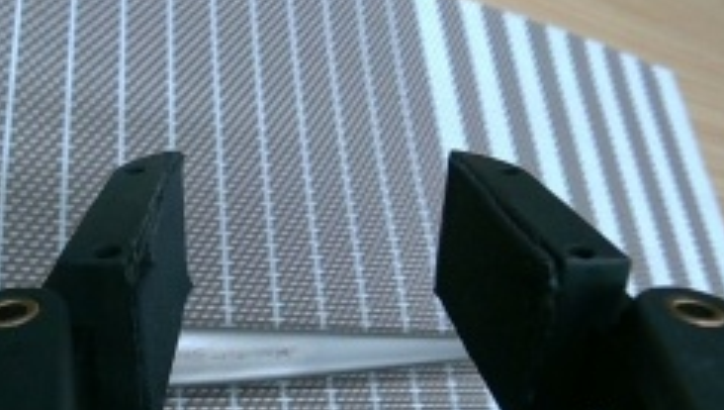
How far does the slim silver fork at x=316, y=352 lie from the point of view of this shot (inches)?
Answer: 6
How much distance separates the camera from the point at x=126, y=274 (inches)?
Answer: 3
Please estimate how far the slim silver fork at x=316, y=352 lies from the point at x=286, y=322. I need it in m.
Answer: 0.01
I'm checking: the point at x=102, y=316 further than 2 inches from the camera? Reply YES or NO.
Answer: YES
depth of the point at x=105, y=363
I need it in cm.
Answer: 8
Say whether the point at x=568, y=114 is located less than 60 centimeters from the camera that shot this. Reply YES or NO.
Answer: YES
